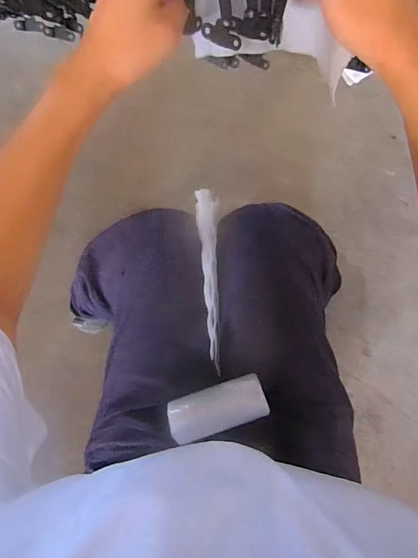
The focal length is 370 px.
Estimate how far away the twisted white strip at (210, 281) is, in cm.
39.3
